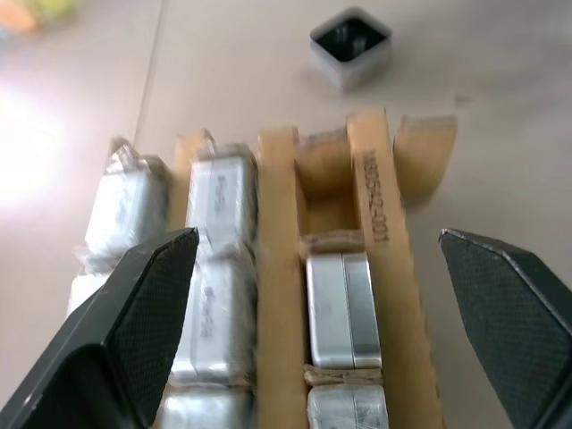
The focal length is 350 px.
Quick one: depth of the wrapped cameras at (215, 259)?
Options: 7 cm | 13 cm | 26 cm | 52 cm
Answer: 13 cm
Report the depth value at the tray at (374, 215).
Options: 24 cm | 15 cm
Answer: 15 cm
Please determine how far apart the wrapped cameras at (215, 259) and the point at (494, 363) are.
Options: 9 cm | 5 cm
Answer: 9 cm
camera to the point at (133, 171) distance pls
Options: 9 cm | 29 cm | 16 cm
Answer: 16 cm
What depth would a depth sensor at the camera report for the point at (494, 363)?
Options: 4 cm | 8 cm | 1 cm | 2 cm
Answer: 8 cm
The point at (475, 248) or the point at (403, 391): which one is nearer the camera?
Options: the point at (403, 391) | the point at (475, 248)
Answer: the point at (475, 248)
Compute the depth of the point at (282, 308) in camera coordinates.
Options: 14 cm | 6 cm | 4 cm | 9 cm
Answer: 14 cm
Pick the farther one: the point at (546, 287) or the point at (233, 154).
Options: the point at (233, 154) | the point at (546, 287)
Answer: the point at (233, 154)
